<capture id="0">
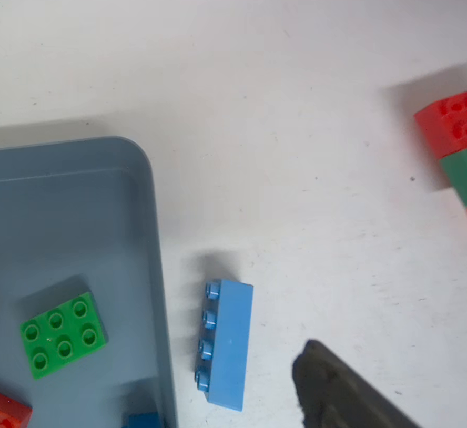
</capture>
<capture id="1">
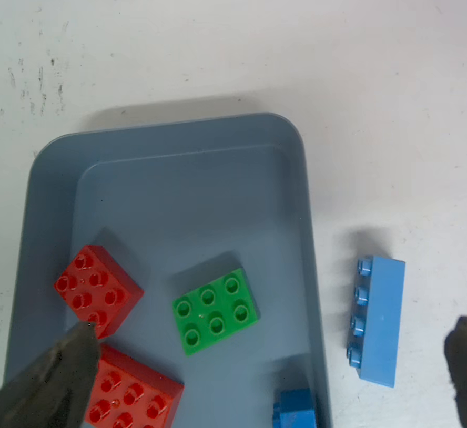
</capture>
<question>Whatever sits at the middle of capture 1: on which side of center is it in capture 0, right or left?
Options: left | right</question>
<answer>left</answer>
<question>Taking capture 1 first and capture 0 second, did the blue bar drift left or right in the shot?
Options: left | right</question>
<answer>left</answer>
